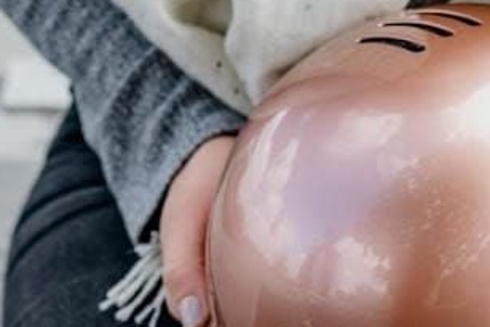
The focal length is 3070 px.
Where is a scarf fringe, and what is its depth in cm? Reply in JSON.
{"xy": [139, 287], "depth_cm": 163.0}
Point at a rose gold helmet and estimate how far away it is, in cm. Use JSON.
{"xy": [438, 216], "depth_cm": 147.1}
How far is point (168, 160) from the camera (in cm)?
163.5
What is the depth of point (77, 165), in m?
1.77
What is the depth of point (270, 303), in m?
1.49
